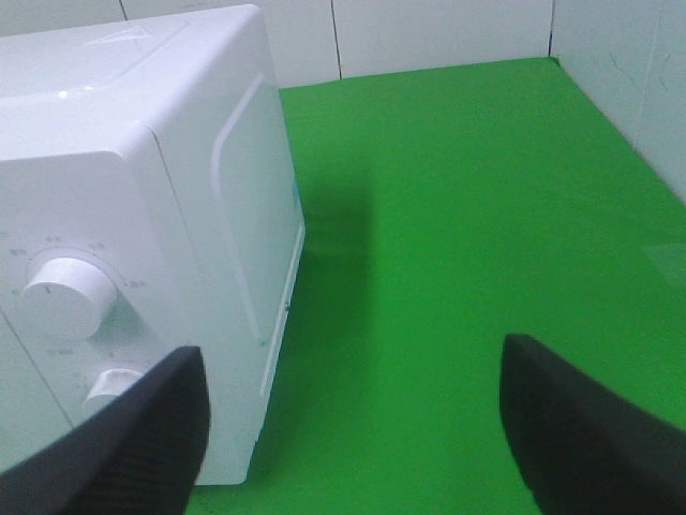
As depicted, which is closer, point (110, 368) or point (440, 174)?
point (110, 368)

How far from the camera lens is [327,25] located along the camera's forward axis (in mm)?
959

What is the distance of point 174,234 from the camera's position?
257mm

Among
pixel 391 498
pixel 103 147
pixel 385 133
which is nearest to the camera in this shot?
pixel 103 147

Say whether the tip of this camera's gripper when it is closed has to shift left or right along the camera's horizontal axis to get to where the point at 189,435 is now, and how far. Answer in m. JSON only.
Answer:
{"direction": "left", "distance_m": 0.031}

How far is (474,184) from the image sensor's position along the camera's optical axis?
0.66 metres

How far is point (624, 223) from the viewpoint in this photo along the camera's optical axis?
22.12 inches

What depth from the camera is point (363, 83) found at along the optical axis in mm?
1008

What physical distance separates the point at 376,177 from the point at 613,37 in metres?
0.37

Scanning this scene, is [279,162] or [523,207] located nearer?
[279,162]

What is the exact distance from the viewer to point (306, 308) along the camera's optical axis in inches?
19.65

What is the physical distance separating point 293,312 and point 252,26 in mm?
247

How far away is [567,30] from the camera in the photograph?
2.919 ft

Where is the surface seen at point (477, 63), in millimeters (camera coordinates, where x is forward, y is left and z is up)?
(1007, -250, 324)

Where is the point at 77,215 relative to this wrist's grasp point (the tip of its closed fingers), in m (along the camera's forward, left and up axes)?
(0.116, 0.116, 0.041)

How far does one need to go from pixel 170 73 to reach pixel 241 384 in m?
0.19

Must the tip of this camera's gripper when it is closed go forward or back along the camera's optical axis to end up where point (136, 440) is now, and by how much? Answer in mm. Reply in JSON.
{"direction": "back", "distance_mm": 37}

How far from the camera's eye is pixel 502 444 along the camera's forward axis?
1.203ft

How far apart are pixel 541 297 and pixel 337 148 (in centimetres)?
39.8

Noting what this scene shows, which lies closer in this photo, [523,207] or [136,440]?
[136,440]

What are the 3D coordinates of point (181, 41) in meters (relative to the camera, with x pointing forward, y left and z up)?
(0.361, 0.108, 0.131)

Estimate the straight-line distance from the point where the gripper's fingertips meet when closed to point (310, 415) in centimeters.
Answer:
29.8

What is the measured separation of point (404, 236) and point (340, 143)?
266 mm

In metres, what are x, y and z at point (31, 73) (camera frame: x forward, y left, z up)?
(0.329, 0.190, 0.100)

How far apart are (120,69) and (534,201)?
1.508 feet

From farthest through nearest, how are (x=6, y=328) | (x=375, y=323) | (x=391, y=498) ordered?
(x=375, y=323) > (x=391, y=498) > (x=6, y=328)

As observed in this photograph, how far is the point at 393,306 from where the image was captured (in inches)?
19.32
